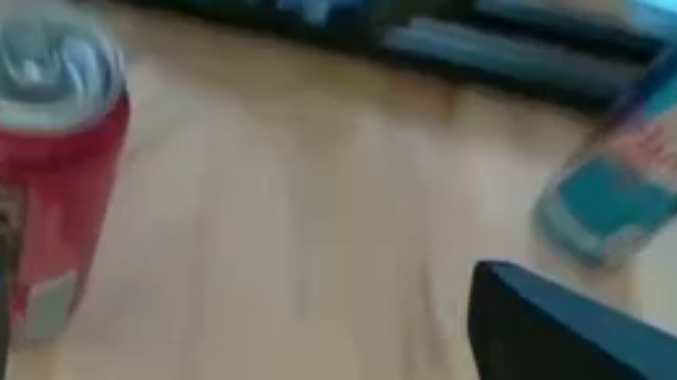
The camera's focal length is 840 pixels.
Point <675, 184> sits 395 mm from the camera.
Measured from the camera, point <153, 166> is 380 mm away.
The actual distance between point <471, 104> and point <406, 202> is close to 93 mm.
Between point <313, 9> and point <153, 166>, the distance is 136 mm.
In this image, the depth of point <471, 104> is roughly 488 mm.
